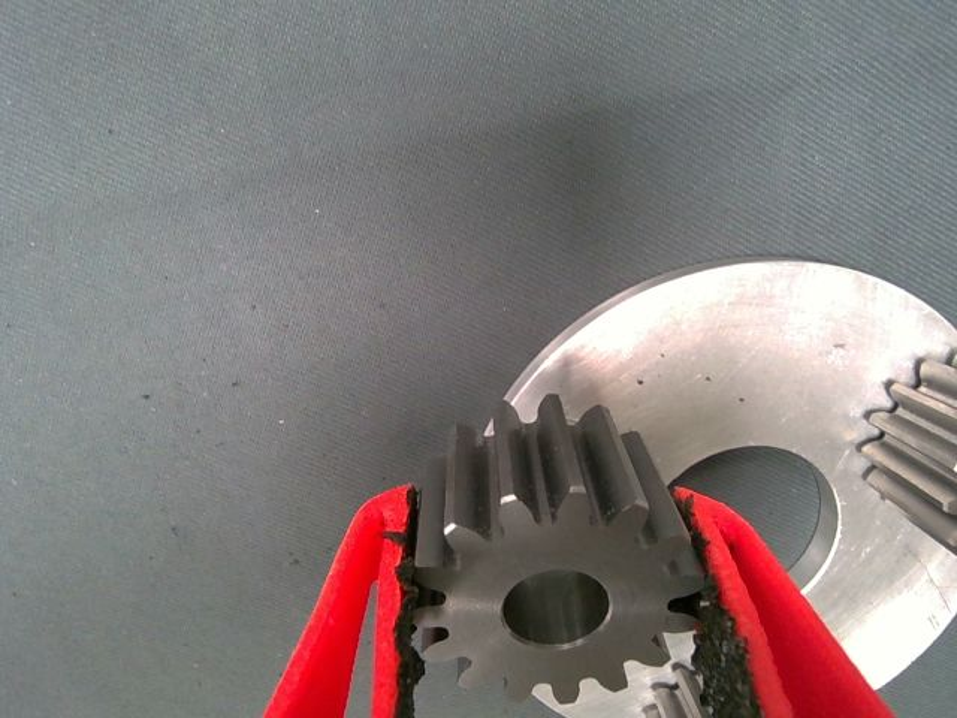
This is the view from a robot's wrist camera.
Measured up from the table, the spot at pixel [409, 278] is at 0 cm.
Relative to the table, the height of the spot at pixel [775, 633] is 8 cm.
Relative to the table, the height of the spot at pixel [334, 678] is 8 cm.
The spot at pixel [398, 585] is 7 cm above the table.
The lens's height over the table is 13 cm.
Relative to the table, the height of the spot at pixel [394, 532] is 6 cm.
